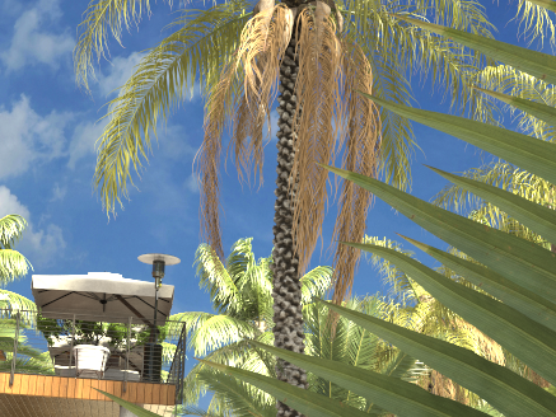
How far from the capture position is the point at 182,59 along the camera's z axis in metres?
17.1

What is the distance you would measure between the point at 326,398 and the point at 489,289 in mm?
89

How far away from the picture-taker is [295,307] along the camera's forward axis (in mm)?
14335

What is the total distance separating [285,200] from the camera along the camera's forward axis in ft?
48.2

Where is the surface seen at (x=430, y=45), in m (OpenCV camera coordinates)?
(2.14, -2.32, 16.34)

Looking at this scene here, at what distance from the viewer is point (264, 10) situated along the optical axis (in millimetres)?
15292

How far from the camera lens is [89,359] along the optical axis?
1843 centimetres

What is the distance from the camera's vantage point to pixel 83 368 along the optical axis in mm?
18410

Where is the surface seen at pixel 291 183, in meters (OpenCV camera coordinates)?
(0.17, -0.32, 14.80)

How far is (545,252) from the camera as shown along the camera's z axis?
424mm

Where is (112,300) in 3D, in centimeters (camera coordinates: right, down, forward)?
(-296, 165, 1996)

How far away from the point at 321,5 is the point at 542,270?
1524 cm

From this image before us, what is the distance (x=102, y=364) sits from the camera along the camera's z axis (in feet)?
60.7

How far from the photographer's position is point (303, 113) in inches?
550
